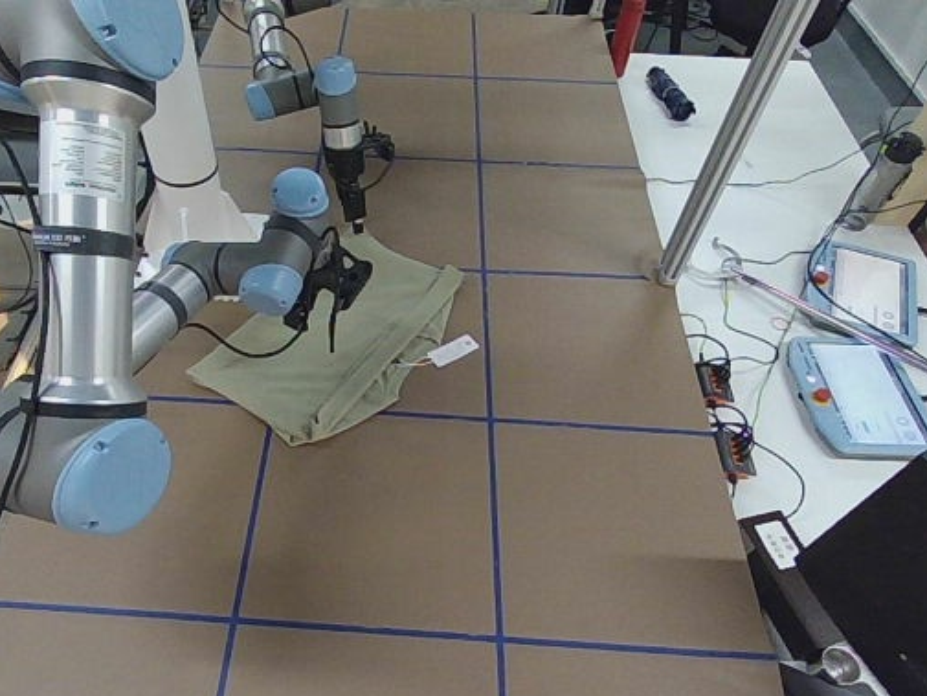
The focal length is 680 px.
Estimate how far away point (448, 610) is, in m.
1.030
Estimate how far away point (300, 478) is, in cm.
116.0
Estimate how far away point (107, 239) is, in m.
0.617
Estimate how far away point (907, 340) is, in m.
1.450
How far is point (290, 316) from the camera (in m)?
1.115
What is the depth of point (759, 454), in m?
1.309
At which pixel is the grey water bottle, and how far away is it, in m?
(902, 149), 1.565 m
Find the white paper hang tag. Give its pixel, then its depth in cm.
(454, 349), 132.8 cm
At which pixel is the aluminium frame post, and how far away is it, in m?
(788, 28), 1.013 m
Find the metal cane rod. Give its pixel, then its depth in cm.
(826, 313), 147.7 cm
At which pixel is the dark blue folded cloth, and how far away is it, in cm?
(663, 87), 202.8 cm
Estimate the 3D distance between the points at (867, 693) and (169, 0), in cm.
131.1
